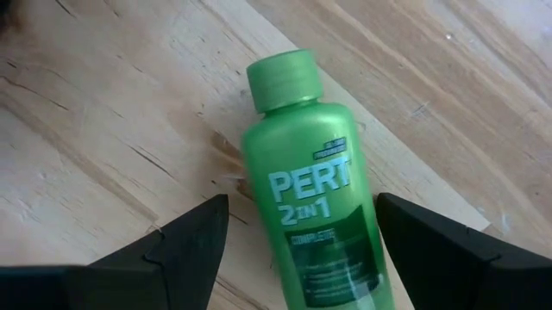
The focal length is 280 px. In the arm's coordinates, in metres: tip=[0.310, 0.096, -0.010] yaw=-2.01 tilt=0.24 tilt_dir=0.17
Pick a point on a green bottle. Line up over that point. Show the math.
Green bottle: pixel (306, 207)
Where the gripper would land: (308, 203)
Offset right in the picture ~ 0.001 m
Offset up in the picture ~ 0.007 m
Picture right, in the arm's axes = (cos(yaw), sin(yaw)) = (cos(-2.01), sin(-2.01)) = (-0.425, -0.905)
Picture up, in the arm's axes = (-sin(yaw), cos(yaw)) = (0.905, -0.425)
Move = offset right * picture right + offset up * picture up = 0.001 * (-0.425, -0.905) + 0.007 * (0.905, -0.425) = (0.006, -0.004) m
Goal = tip + move = (0.310, 0.096) + (0.006, -0.004) = (0.316, 0.092) m
Distance to move = sqrt(0.006**2 + (-0.004)**2) = 0.007 m
Already lined up (within 0.02 m)? 0.007 < 0.02, so yes
